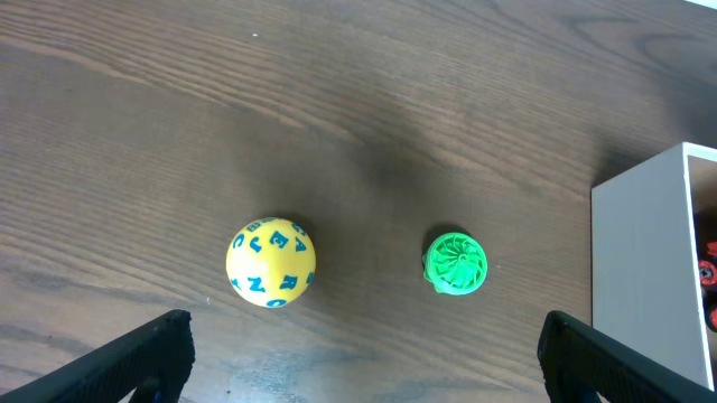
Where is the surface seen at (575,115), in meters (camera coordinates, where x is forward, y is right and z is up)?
(0.400, 0.238, 0.096)

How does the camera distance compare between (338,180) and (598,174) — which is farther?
(598,174)

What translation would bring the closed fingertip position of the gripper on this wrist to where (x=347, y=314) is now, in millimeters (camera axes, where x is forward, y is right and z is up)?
(209, -10, -60)

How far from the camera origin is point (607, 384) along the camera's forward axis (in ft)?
0.234

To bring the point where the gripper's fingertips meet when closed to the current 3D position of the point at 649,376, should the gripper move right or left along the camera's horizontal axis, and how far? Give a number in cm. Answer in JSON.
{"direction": "right", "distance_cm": 5.1}

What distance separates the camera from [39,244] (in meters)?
0.293

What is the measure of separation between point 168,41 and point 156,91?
6.1 centimetres

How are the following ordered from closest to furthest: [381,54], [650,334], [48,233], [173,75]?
[650,334]
[48,233]
[173,75]
[381,54]

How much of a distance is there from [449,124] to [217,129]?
23.1 centimetres

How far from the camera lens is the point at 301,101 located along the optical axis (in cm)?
36.6

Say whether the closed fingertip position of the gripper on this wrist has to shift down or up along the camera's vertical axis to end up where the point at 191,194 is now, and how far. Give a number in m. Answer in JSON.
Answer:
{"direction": "up", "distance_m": 0.041}

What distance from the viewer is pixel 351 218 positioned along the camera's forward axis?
13.06 inches

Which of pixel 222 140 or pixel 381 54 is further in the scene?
pixel 381 54

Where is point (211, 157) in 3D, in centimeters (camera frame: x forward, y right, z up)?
(33.5, -13.8, 4.2)

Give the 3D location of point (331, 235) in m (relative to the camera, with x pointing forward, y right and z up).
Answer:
(0.325, -0.026, -0.030)

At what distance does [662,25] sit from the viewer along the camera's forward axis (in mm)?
463

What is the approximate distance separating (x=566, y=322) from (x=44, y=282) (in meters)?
0.361

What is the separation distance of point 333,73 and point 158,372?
34.7cm

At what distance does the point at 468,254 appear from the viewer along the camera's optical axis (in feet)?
1.001

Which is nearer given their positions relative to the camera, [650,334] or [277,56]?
[650,334]

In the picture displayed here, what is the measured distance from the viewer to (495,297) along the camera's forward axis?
32.3 cm

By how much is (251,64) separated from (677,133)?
478 mm

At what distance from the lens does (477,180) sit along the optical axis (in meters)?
0.359

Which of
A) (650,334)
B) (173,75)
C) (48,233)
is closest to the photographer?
(650,334)

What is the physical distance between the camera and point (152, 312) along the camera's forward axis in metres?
0.286

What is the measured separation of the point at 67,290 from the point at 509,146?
0.417 metres

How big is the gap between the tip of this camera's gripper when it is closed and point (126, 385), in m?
0.052
